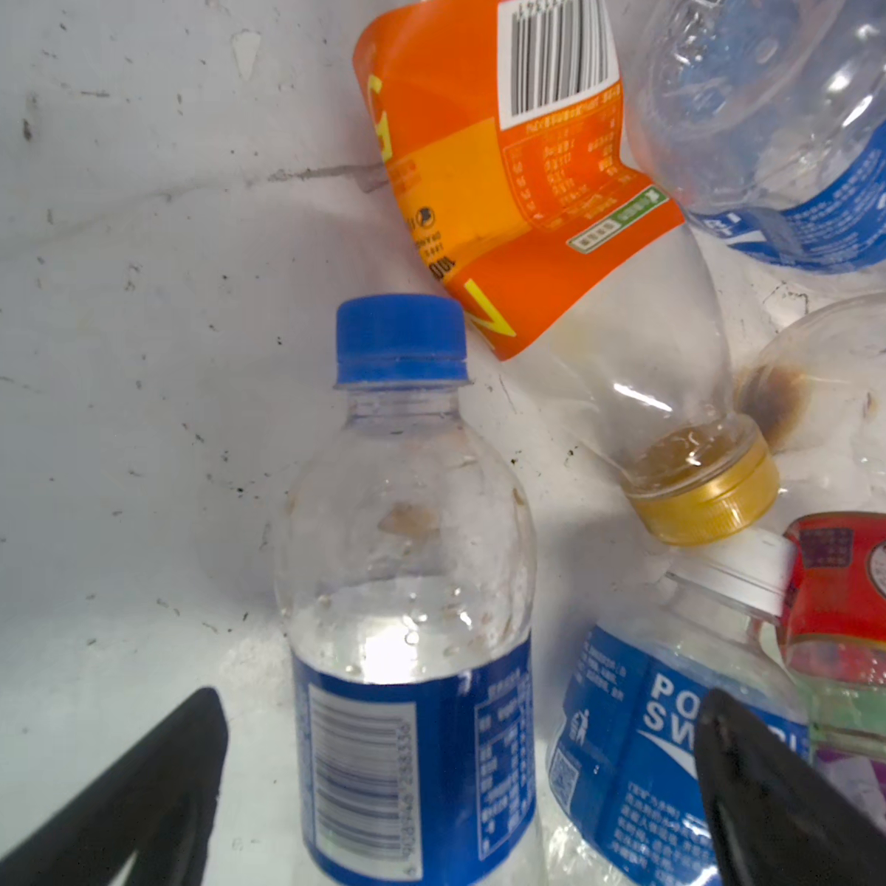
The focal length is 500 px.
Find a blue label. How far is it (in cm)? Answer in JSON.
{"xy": [416, 754], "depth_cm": 9.4}
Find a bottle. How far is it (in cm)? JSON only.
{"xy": [407, 567], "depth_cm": 9.9}
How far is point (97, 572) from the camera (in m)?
0.124
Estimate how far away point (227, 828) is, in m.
0.139
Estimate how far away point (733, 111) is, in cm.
11.5
